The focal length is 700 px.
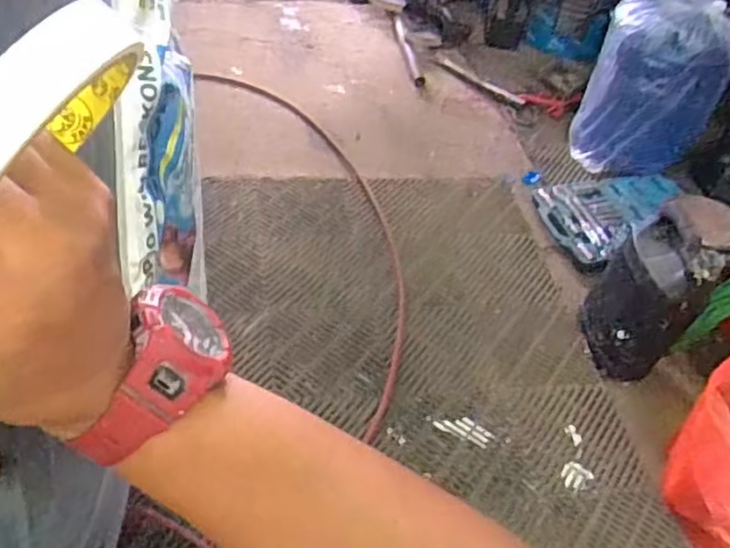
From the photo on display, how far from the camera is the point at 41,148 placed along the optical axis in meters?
0.240

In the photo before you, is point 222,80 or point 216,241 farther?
point 222,80

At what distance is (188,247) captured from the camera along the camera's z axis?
717mm

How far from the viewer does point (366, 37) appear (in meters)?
2.142

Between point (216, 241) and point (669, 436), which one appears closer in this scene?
point (669, 436)

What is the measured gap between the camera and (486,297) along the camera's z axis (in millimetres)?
1428

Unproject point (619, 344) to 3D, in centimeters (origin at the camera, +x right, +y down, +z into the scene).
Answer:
(46.3, 12.9, 131.3)

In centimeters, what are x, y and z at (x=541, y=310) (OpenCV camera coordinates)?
(35.3, 7.3, 142.7)

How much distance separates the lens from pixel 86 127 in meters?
0.265

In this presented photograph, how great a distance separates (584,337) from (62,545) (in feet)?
3.696

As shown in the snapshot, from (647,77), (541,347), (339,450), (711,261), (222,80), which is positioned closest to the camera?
(339,450)

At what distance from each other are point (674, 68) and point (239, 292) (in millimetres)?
1071

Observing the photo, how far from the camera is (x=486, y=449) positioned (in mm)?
1175

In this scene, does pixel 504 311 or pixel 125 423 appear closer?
pixel 125 423

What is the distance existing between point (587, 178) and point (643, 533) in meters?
0.922

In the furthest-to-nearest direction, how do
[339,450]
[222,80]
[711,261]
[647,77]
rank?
[222,80], [647,77], [711,261], [339,450]

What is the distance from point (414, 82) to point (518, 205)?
0.532 metres

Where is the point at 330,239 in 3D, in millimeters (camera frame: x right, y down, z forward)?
(-75, -73, 1469)

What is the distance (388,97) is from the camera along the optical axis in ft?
6.341

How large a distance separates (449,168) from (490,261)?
37.0 centimetres

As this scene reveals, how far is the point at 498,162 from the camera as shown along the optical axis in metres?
1.811

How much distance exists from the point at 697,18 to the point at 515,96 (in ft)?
1.751

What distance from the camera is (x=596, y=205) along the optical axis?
166.9 cm
